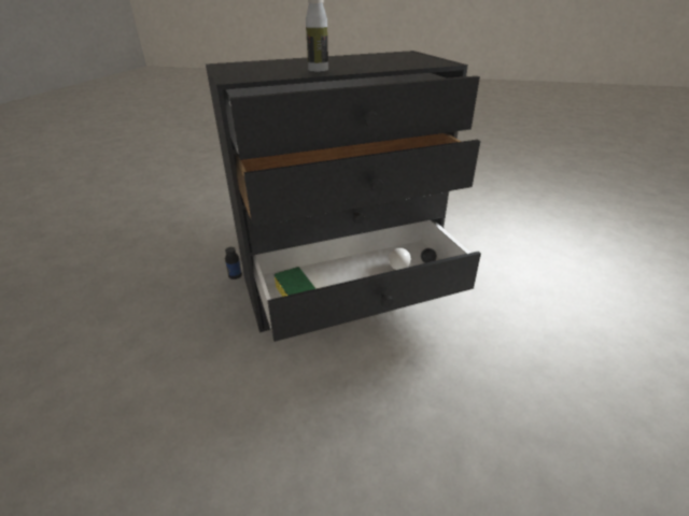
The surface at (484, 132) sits 244.8 centimeters from the camera.
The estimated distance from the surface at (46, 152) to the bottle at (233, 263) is 174.9 centimeters.
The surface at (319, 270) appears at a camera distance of 106.5 centimeters.
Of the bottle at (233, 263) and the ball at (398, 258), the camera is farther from the bottle.
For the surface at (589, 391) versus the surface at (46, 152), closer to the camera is the surface at (589, 391).
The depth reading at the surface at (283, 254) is 104.0 centimeters.
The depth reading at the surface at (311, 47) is 80.2 centimeters.
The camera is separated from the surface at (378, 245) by 113.6 centimeters.
